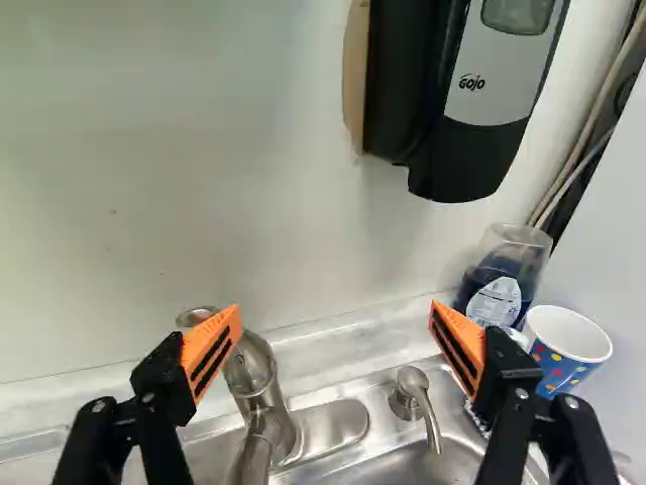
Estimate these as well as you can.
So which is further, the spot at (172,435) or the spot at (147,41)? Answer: spot at (147,41)
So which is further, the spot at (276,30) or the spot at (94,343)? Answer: spot at (94,343)
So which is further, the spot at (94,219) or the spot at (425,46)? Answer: spot at (94,219)
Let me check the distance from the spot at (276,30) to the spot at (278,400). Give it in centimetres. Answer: 33.0
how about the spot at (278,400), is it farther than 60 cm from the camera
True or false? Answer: false
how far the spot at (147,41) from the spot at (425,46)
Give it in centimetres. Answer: 19.4
